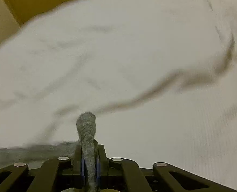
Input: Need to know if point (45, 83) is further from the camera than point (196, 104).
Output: yep
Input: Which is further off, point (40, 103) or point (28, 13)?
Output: point (28, 13)
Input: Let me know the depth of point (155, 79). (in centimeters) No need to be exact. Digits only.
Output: 32
